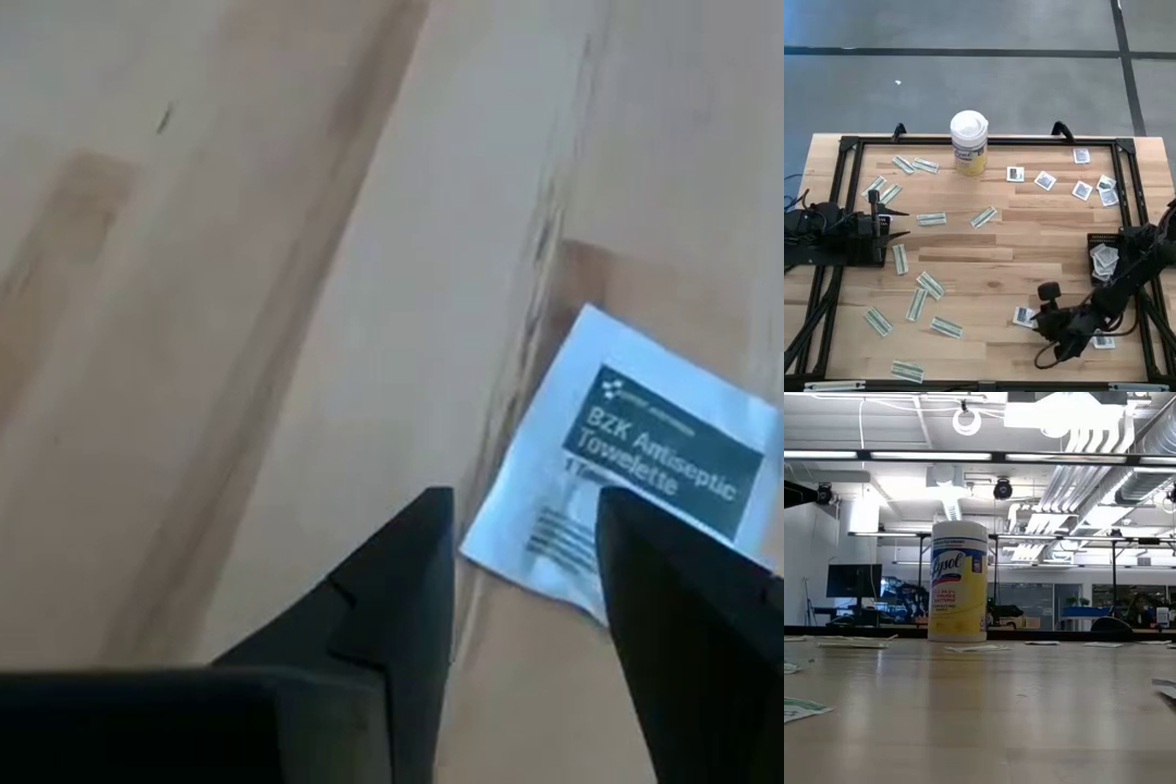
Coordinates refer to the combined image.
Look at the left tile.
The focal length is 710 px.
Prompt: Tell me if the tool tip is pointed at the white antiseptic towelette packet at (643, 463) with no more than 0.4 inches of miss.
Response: no

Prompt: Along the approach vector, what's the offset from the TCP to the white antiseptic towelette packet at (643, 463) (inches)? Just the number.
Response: 1.0

